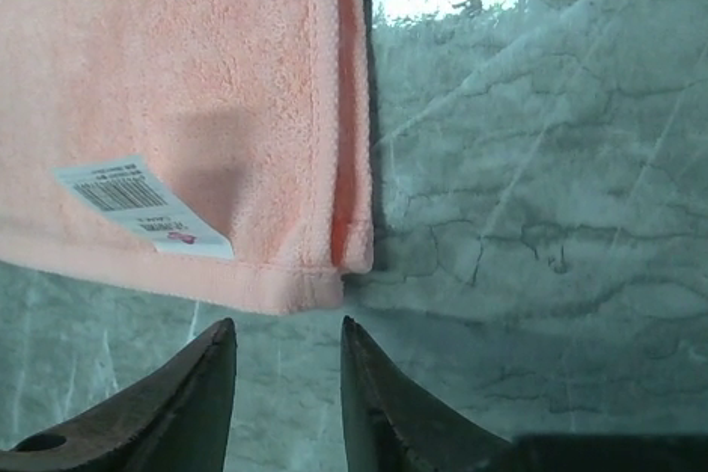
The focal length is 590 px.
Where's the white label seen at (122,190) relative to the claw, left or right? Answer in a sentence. Relative to my fingers, the white label seen at (122,190) is on my left.
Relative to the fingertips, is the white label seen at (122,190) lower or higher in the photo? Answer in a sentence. In the photo, the white label seen at (122,190) appears higher than the fingertips.
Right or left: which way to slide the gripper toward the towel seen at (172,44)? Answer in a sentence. To center on the towel seen at (172,44), the arm must translate left.
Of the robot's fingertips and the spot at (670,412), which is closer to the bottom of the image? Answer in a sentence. The spot at (670,412) is nearer the bottom of the image than the robot's fingertips.
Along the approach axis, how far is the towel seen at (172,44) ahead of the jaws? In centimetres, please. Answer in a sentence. In the pointing direction, the distance still to close between the jaws and the towel seen at (172,44) is 6.9 centimetres.
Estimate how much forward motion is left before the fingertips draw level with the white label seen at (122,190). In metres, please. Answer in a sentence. Measured along the approach axis, the fingertips are short of the white label seen at (122,190) by 0.030 metres.
